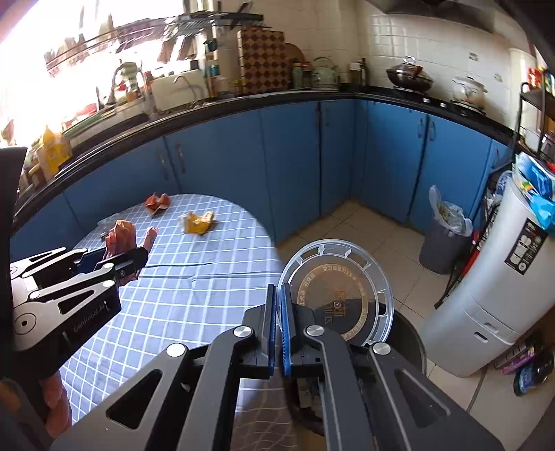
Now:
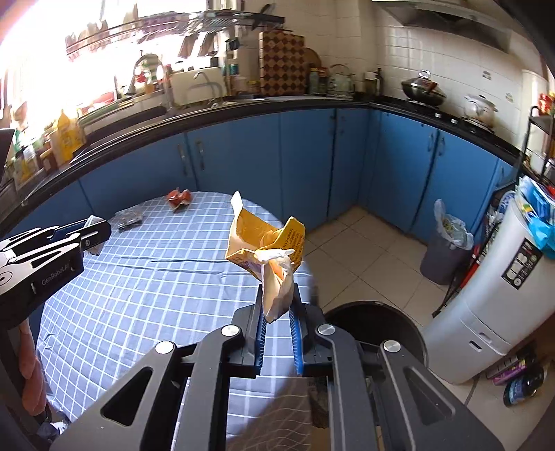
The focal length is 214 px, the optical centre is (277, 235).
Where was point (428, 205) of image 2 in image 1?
[423, 192]
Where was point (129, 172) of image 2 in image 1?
[111, 181]
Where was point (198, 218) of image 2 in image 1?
[174, 222]
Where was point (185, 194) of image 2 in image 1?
[162, 198]
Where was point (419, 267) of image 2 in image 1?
[418, 258]
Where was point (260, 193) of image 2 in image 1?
[245, 193]
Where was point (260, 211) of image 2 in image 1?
[236, 209]
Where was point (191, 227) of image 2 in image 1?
[168, 231]
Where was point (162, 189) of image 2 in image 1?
[143, 196]
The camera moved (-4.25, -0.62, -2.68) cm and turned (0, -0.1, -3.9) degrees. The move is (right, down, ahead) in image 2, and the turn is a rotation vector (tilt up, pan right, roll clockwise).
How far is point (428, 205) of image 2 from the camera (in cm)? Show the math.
Same point in image 1: (423, 192)
Lens distortion: too large to triangulate
Depth ≈ 102.5 cm
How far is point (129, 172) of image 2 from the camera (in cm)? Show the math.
Same point in image 1: (111, 181)
Lens distortion: too large to triangulate
Depth ≈ 51.3 cm
